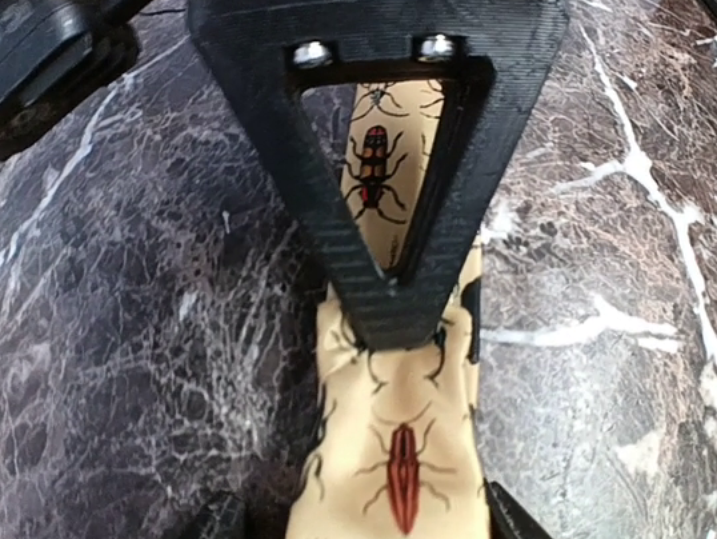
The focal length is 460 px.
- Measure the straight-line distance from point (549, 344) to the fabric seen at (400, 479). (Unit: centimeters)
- Somewhere around 6.2 centimeters.
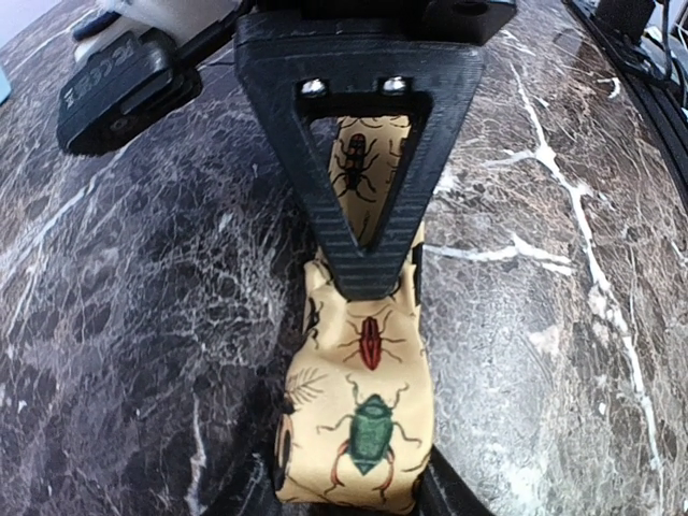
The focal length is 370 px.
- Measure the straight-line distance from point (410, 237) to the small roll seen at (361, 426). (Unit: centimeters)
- Somewhere around 5.5 centimeters.
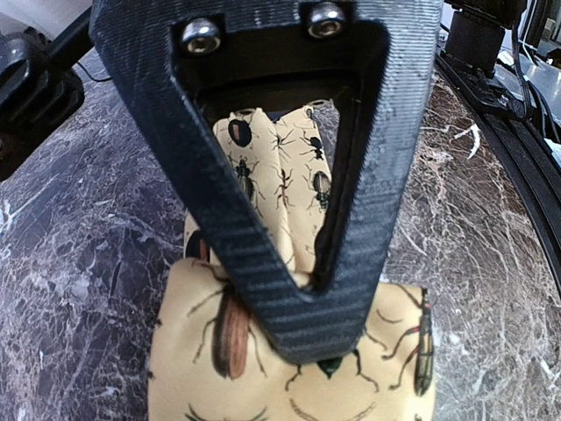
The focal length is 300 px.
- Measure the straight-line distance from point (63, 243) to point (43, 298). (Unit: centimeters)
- Somewhere around 3.3 centimeters.
